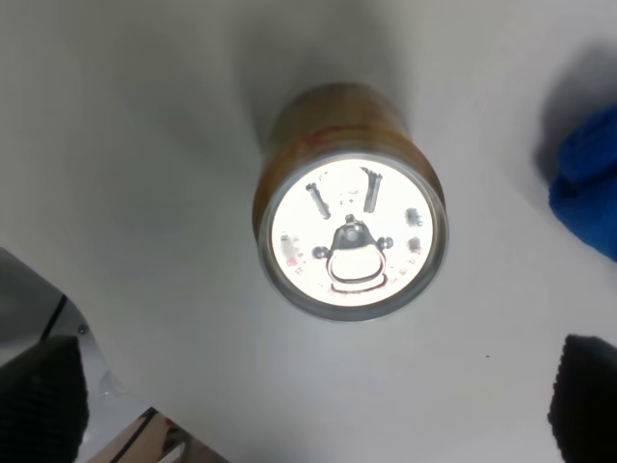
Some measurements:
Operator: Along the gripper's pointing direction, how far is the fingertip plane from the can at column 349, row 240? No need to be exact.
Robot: 7 cm.
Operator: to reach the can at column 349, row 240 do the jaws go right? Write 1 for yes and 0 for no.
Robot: 1
